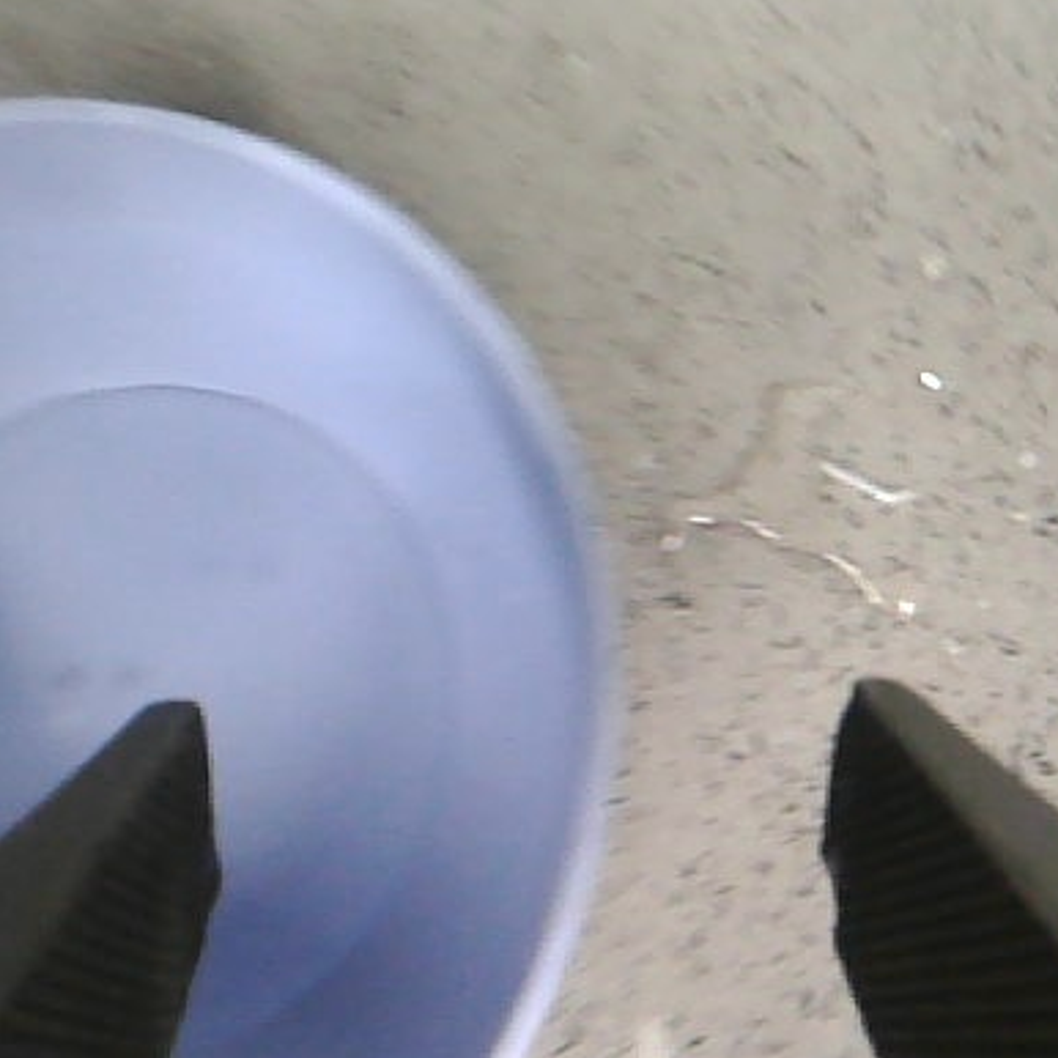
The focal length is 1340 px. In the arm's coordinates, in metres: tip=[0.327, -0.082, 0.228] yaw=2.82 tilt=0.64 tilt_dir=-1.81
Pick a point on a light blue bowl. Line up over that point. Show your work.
Light blue bowl: pixel (67, 412)
Where the gripper would land: (560, 791)
Offset right in the picture ≈ -0.084 m
Offset up in the picture ≈ 0.066 m
Picture right, in the arm's axes = (cos(yaw), sin(yaw)) = (cos(2.82), sin(2.82)) = (-0.949, 0.316)
Picture up, in the arm's axes = (-sin(yaw), cos(yaw)) = (-0.316, -0.949)
Move = offset right · picture right + offset up · picture up = -0.084 · (-0.949, 0.316) + 0.066 · (-0.316, -0.949) = (0.059, -0.089) m
New position = tip + move = (0.327, -0.082) + (0.059, -0.089) = (0.386, -0.171) m
Length of the move = √(0.059² + (-0.089)²) = 0.107 m
Already lined up (within 0.02 m)? 0.107 ≥ 0.02, so no
